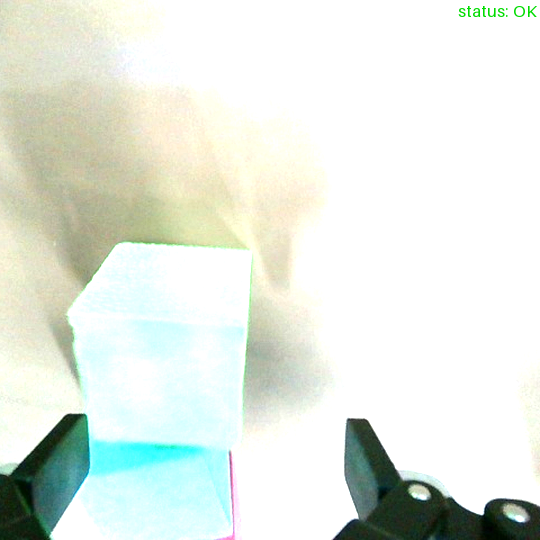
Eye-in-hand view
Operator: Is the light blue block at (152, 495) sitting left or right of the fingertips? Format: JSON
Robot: {"value": "left"}
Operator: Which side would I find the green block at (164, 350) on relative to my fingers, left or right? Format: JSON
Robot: {"value": "left"}
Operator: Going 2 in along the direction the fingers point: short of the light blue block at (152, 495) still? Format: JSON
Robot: {"value": false}
